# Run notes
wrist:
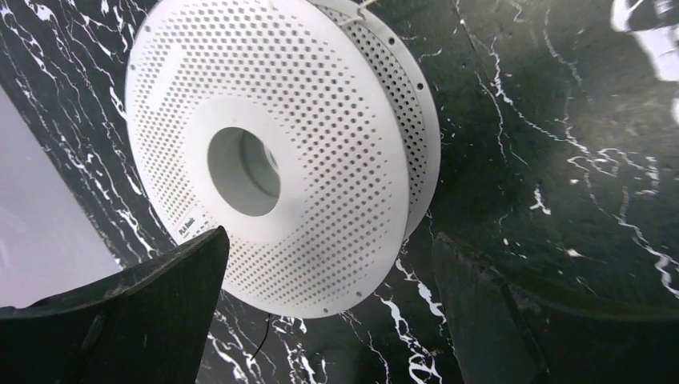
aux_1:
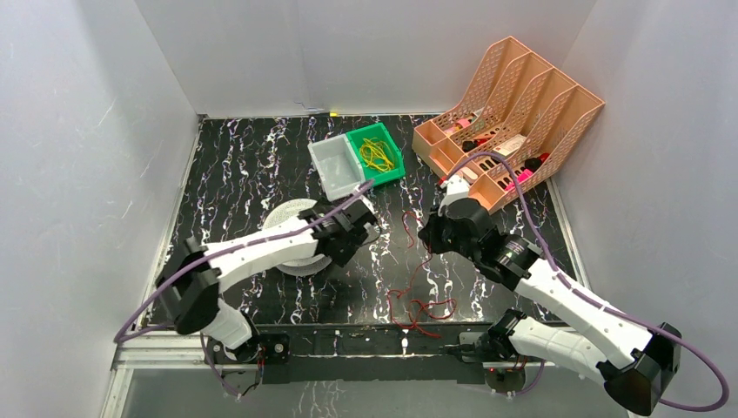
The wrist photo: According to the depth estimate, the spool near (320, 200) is 17.9 centimeters from the camera.
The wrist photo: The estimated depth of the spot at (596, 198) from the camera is 17.8 centimeters.
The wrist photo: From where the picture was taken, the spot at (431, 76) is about 19.4 centimeters away.
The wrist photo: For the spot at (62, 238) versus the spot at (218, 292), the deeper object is the spot at (62, 238).
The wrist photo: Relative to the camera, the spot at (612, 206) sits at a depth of 17.6 centimeters.
